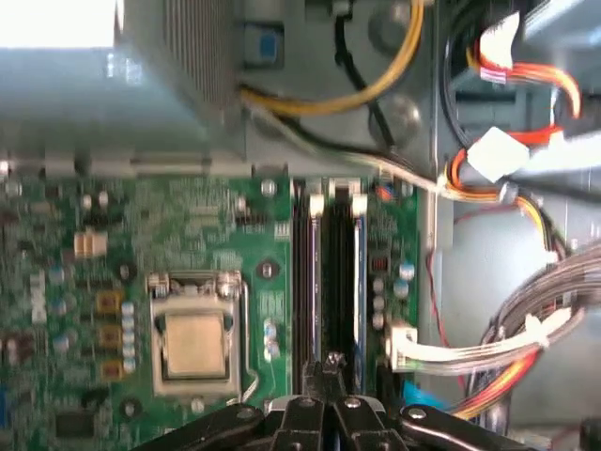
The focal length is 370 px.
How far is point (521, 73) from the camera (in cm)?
13.4
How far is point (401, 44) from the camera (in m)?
0.205
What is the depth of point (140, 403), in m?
0.201
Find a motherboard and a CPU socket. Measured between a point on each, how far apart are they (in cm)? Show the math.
Motherboard: pixel (165, 300), depth: about 19.5 cm
CPU socket: pixel (197, 352), depth: about 19.6 cm
Difference across the image: about 3.2 cm
Depth difference = 19.6 - 19.5 = 0.1 cm
Straight-line distance = sqrt(difference across the image^2 + depth difference^2) = sqrt(3.2^2 + 0.1^2) = 3.2 cm
